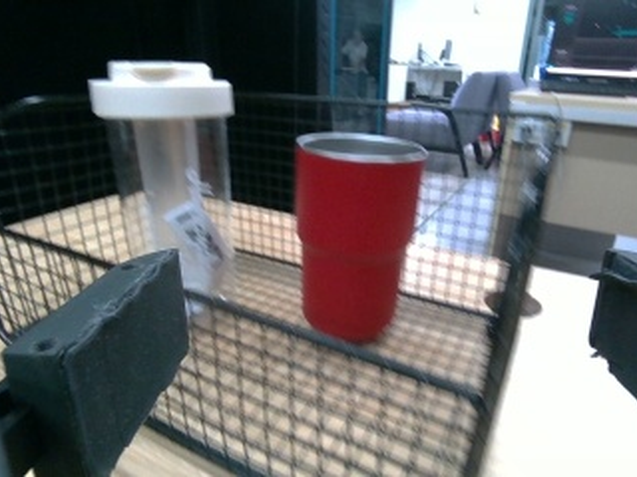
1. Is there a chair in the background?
Yes, there is.
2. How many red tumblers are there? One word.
One
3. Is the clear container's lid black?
No, it's white.
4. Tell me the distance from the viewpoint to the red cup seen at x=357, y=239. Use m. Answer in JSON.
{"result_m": 0.266}
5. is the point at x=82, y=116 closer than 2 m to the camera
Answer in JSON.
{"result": true}
